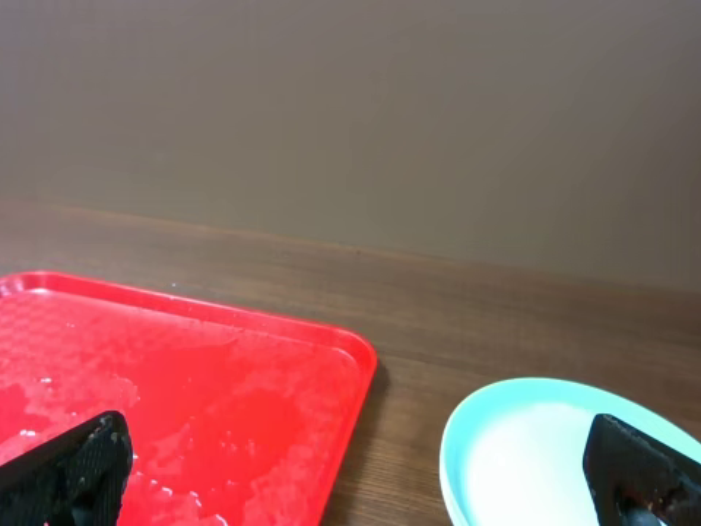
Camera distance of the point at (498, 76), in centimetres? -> 51.2 centimetres.
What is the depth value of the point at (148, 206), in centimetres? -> 70.7 centimetres.
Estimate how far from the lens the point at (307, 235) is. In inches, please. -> 26.0 inches.
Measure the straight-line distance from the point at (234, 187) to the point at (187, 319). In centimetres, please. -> 25.3 centimetres.
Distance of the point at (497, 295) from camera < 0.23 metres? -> No.
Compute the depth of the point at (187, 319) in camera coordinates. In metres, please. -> 0.458 metres.
